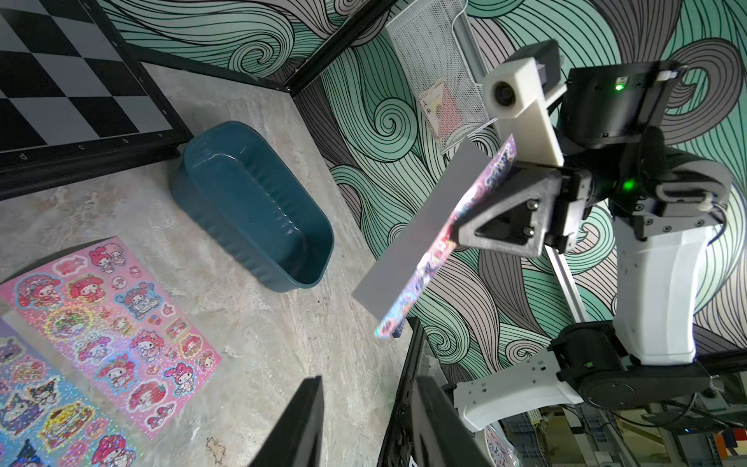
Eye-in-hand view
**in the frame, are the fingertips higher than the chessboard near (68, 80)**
No

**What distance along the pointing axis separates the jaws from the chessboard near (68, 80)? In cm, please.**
23.2 cm

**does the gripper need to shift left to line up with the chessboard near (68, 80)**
Yes

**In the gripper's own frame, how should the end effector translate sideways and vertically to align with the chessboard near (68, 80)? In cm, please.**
Left by 29.4 cm / up by 10.2 cm

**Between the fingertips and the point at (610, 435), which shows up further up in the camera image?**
The fingertips

